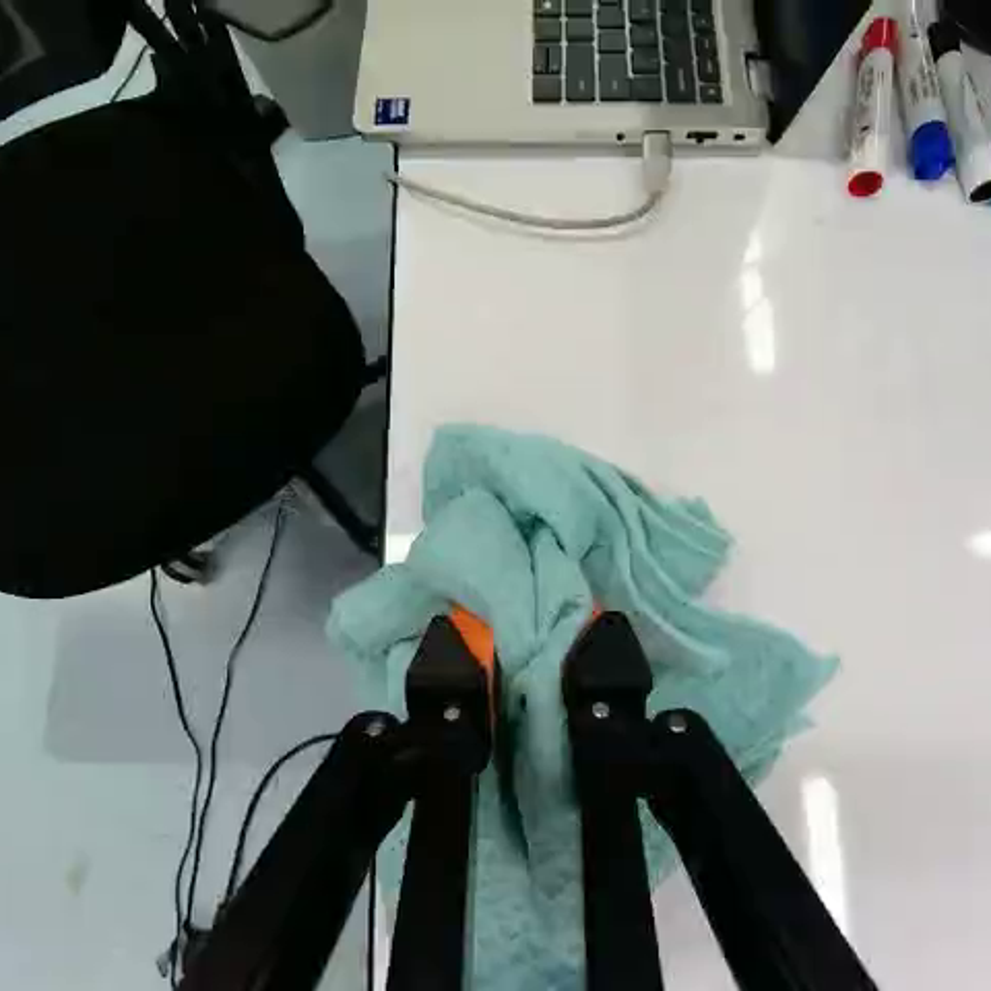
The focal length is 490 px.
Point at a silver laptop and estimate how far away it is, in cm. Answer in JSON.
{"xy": [453, 71], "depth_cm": 26.0}
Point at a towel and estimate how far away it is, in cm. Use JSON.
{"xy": [539, 531], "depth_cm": 14.8}
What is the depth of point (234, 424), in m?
0.481
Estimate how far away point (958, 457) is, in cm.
22.5
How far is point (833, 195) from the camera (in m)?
0.257
